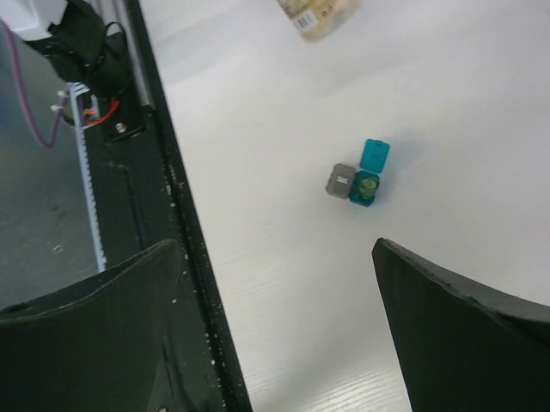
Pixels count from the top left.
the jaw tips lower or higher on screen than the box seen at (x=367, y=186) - lower
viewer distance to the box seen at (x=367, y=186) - 400 millimetres
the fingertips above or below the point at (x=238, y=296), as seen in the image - above
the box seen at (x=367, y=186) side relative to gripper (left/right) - right
